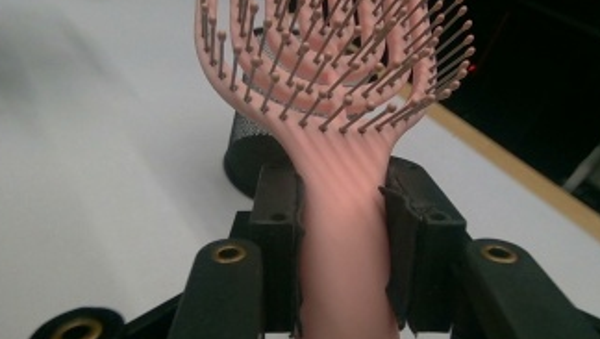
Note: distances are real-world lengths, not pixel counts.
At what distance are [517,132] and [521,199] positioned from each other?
145.7cm

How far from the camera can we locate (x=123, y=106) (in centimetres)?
32.6

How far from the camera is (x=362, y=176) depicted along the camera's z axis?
9.0 centimetres

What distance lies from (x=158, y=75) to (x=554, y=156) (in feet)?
5.348

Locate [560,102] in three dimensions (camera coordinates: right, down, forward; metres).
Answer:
(0.994, -0.255, 1.512)

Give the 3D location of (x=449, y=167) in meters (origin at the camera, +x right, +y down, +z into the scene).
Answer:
(0.149, -0.002, 0.400)

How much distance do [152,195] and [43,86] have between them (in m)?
0.146

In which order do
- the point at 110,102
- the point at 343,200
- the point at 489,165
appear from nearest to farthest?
the point at 343,200 < the point at 110,102 < the point at 489,165

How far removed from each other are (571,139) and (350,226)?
1737 mm

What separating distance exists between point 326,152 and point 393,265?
1.09 inches

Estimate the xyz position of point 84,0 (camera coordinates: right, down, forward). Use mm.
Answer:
(-248, -194, 459)

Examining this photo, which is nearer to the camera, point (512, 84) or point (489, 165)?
point (489, 165)

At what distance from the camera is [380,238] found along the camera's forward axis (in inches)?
3.47

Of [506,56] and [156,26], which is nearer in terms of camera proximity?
[156,26]

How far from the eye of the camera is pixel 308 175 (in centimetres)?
8.9

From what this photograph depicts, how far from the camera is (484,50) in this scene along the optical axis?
1.880m

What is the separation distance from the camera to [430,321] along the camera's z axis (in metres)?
0.077

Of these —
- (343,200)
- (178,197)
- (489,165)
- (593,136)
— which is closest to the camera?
(343,200)

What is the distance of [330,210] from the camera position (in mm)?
88

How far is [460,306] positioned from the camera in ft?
0.233

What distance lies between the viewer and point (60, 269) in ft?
0.668

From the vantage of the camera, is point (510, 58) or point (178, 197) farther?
point (510, 58)

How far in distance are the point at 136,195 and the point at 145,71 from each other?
169 millimetres
